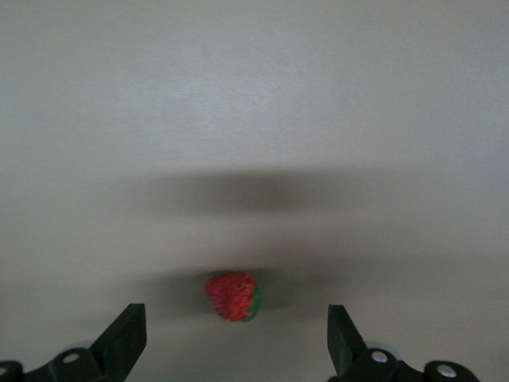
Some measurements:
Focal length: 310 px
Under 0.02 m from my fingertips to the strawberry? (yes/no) No.
